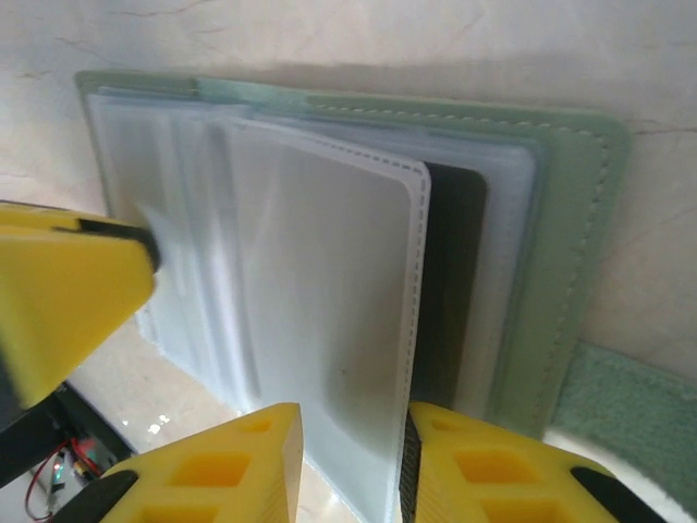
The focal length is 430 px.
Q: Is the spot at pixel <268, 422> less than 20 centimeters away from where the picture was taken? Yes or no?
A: Yes.
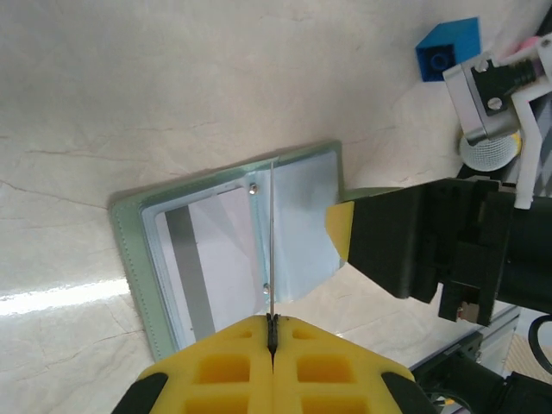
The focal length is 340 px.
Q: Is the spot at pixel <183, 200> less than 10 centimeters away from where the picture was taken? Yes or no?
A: No.
